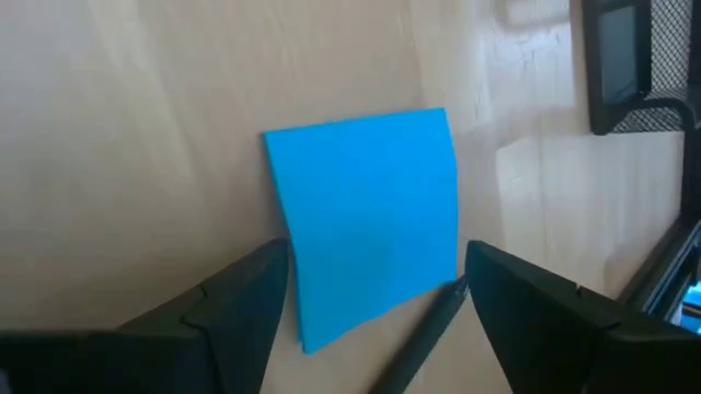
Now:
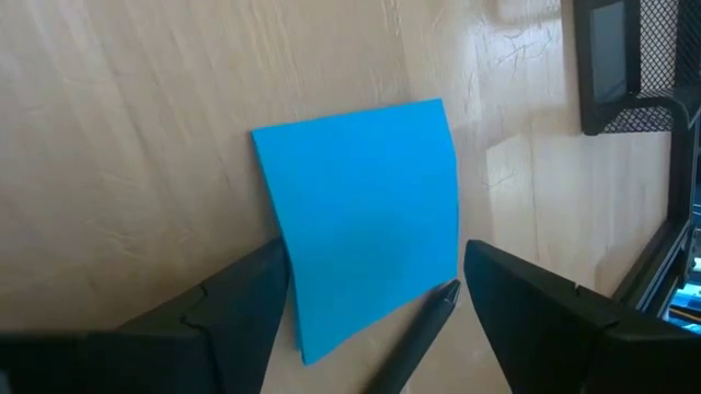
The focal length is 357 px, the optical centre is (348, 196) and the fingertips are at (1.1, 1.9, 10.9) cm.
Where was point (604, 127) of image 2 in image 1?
[613, 127]
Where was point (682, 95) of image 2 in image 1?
[692, 96]
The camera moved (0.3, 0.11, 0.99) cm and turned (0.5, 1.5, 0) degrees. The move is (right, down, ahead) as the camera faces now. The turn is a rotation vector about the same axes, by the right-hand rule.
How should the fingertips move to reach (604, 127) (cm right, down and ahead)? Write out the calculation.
Same point in image 1: (613, 127)
Lens distortion: small
Without the rotation = (613, 127) rotated by (-0.5, -1.5, 0) degrees = (598, 131)
Parallax in x = 598 - 604 = -6 px, too small to triangulate
Depth by eye ≈ 23.5 cm
Right of the camera ≈ 17.1 cm
Down from the camera ≈ -4.6 cm
Offset = (right, down, depth) - fingertips = (17.1, -4.6, 23.5) - (1.1, 1.9, 10.9) = (16.0, -6.5, 12.6) cm
If I closed now, would that point be between the fingertips? no
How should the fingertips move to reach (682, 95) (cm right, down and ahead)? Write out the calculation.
Same point in image 1: (692, 96)
Lens distortion: small
Without the rotation = (692, 96) rotated by (-0.5, -1.5, 0) degrees = (674, 102)
Parallax in x = 674 - 682 = -8 px, too small to triangulate
Depth by eye ≈ 24.0 cm
Right of the camera ≈ 22.8 cm
Down from the camera ≈ -6.9 cm
Offset = (right, down, depth) - fingertips = (22.8, -6.9, 24.0) - (1.1, 1.9, 10.9) = (21.7, -8.8, 13.1) cm
If I closed now, would that point be between the fingertips? no
